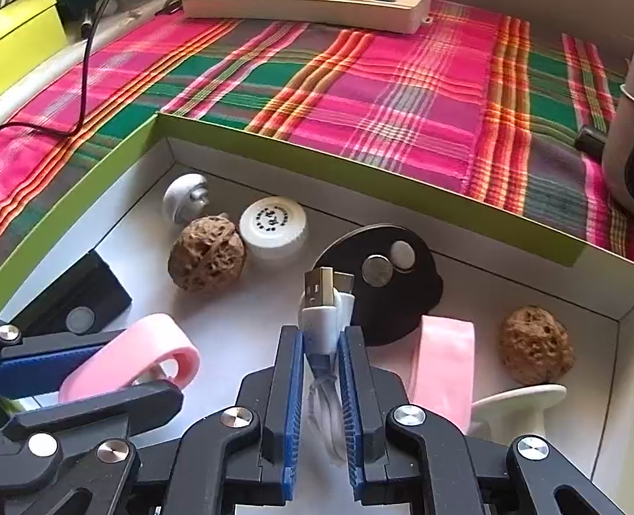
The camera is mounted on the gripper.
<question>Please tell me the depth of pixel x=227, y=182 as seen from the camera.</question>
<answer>Maybe 197 millimetres.</answer>
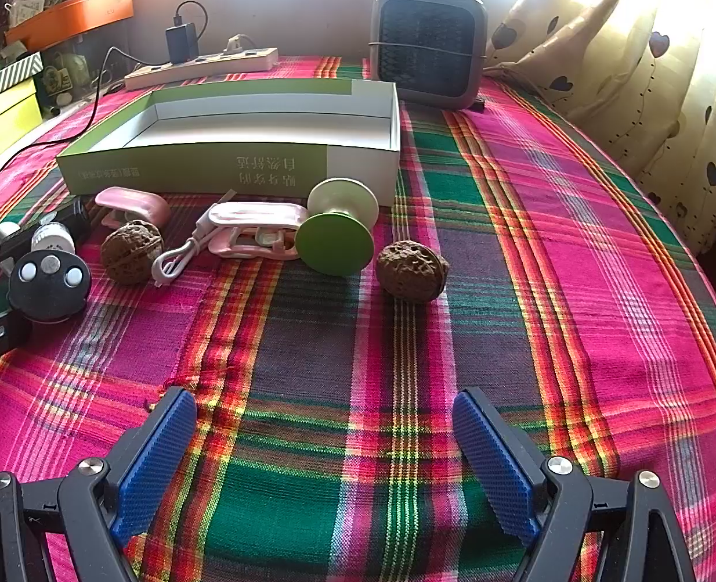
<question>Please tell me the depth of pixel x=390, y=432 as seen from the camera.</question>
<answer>Maybe 114 millimetres.</answer>
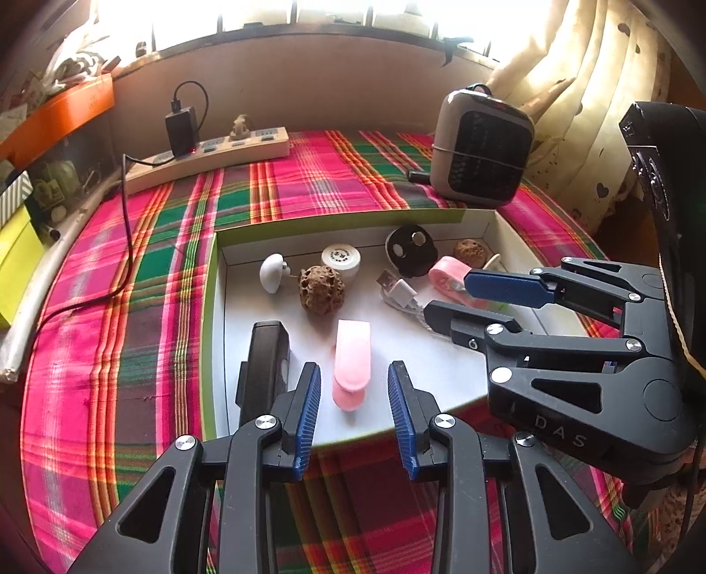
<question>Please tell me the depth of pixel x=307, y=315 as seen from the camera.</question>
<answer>Maybe 176 millimetres.</answer>
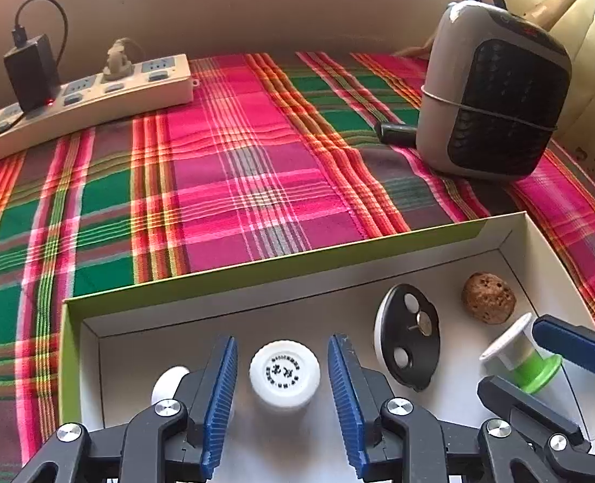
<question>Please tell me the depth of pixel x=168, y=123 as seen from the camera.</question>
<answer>Maybe 251 millimetres.</answer>
